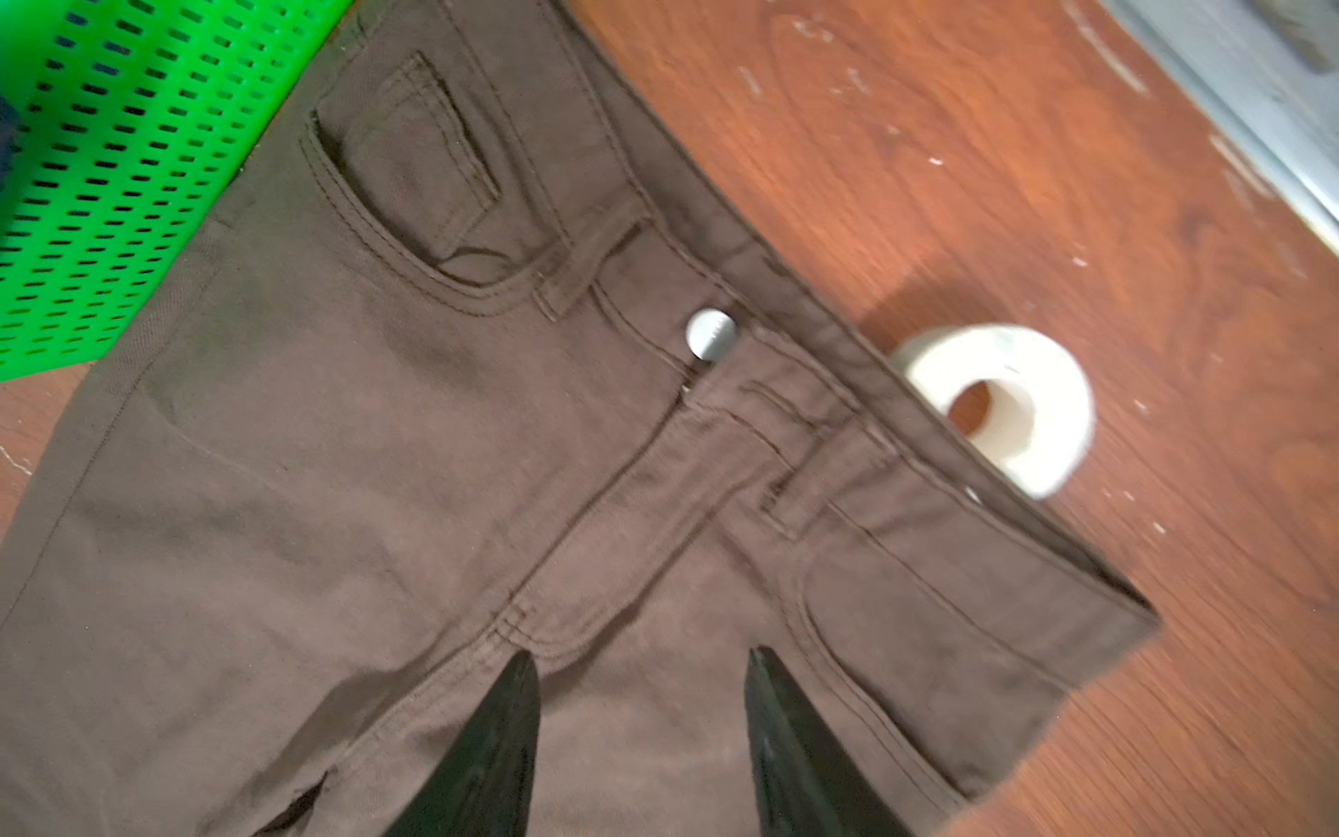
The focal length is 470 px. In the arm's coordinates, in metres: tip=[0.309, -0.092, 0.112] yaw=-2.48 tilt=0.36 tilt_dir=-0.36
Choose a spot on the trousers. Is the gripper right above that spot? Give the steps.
Trousers: at (406, 455)
Going straight down, the gripper lands at: (703, 513)
Error right in the image ≈ -0.134 m
Error up in the image ≈ 0.015 m
Image right, in the arm's axes = (cos(yaw), sin(yaw)) = (cos(-2.48), sin(-2.48)) = (-0.789, -0.614)
Image up, in the arm's axes = (-sin(yaw), cos(yaw)) = (0.614, -0.789)
Move = error right × image right + error up × image up = -0.134 × (-0.789, -0.614) + 0.015 × (0.614, -0.789) = (0.115, 0.070) m
Target = tip + move = (0.309, -0.092) + (0.115, 0.070) = (0.424, -0.022) m
Length of the move = √(0.115² + 0.070²) = 0.135 m
Lined up (within 0.02 m)? 0.135 ≥ 0.02, so no
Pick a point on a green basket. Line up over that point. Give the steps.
Green basket: at (146, 88)
Going straight down, the gripper lands at: (703, 513)
Error right in the image ≈ -0.185 m
Error up in the image ≈ 0.140 m
Image right, in the arm's axes = (cos(yaw), sin(yaw)) = (cos(-2.48), sin(-2.48)) = (-0.789, -0.614)
Image up, in the arm's axes = (-sin(yaw), cos(yaw)) = (0.614, -0.789)
Move = error right × image right + error up × image up = -0.185 × (-0.789, -0.614) + 0.140 × (0.614, -0.789) = (0.232, 0.003) m
Target = tip + move = (0.309, -0.092) + (0.232, 0.003) = (0.541, -0.089) m
Length of the move = √(0.232² + 0.003²) = 0.232 m
Already lined up (within 0.02 m)? 0.232 ≥ 0.02, so no
